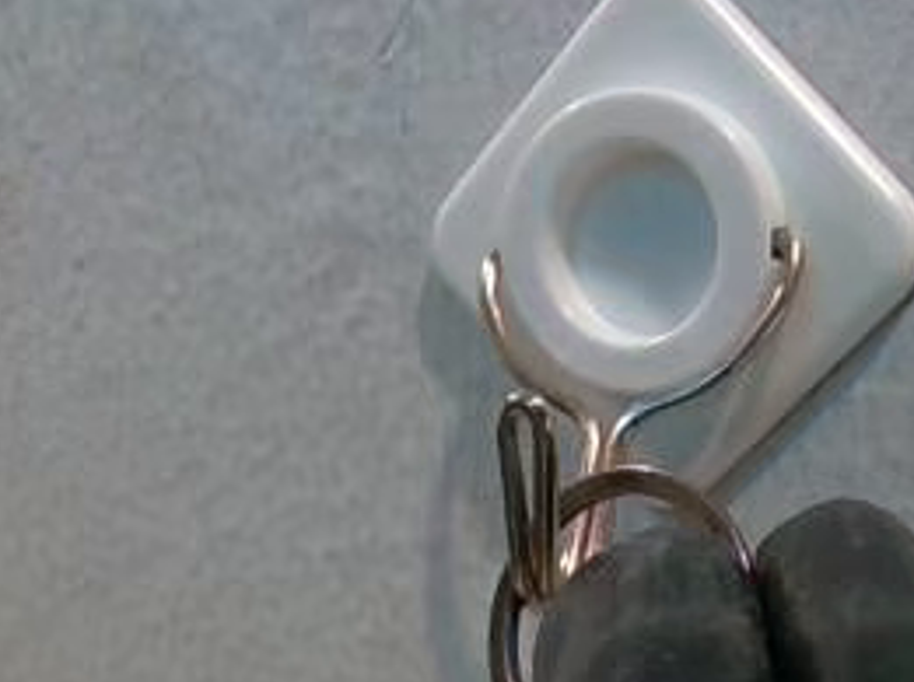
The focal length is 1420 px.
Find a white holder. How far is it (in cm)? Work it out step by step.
Location: (670, 141)
Opposite edges: (534, 87), (824, 377)
Span in pixels = sqrt((824 - 534)**2 + (377 - 87)**2) = 410 px
Actual span ~ 4.4 cm
Distance = focal length * actual span / span in pixels = 1420 * 4.4 / 410 = 15.2 cm
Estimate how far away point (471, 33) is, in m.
0.156
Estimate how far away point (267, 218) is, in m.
0.175
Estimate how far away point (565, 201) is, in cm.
14.8
